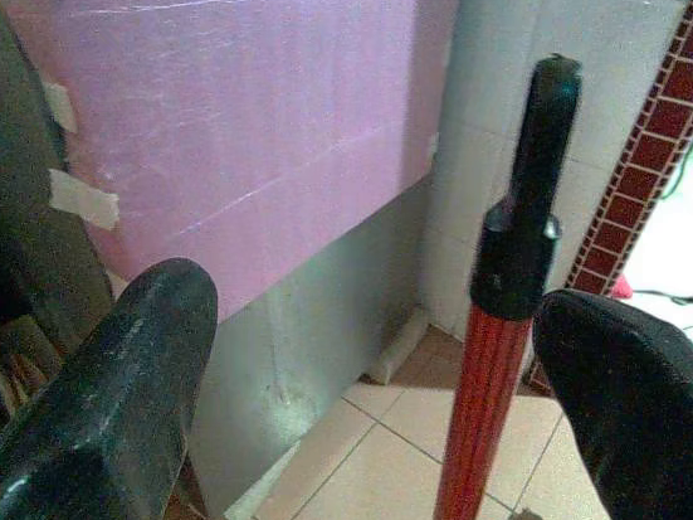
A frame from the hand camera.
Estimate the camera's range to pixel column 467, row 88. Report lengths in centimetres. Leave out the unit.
88.1
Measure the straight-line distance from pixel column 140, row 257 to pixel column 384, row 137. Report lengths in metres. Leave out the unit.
0.380
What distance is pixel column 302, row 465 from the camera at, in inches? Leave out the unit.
36.0
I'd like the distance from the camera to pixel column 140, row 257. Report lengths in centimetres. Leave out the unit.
43.1
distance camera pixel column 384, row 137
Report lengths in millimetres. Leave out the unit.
691
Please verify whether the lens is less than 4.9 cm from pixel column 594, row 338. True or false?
false
